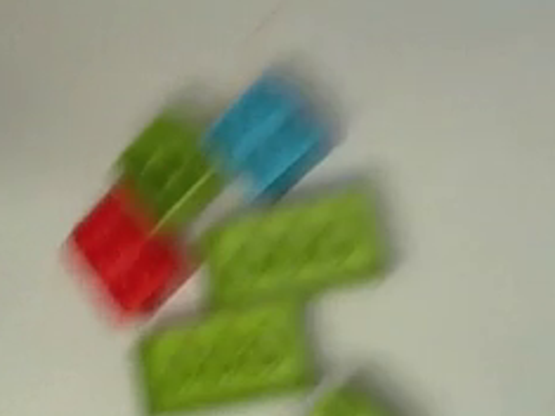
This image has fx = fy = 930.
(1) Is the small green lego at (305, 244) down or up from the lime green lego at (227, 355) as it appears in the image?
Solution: up
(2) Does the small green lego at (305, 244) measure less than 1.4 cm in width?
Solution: no
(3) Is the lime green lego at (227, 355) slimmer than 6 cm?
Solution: yes
